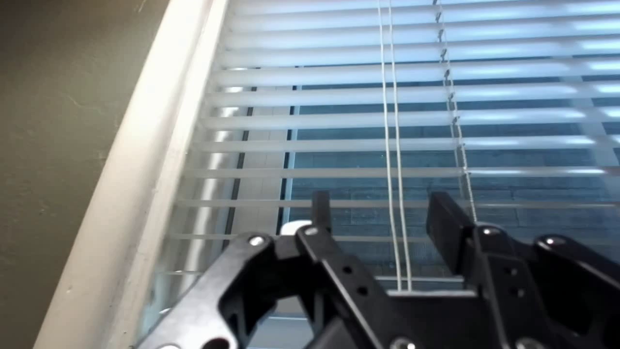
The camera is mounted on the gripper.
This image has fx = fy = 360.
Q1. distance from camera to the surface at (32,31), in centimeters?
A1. 33.9

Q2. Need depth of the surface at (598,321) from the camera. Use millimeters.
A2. 101

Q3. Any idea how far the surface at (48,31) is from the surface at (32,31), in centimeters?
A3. 1.7

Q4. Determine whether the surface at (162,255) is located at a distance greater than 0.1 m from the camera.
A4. Yes.

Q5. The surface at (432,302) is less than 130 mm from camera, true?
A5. Yes.

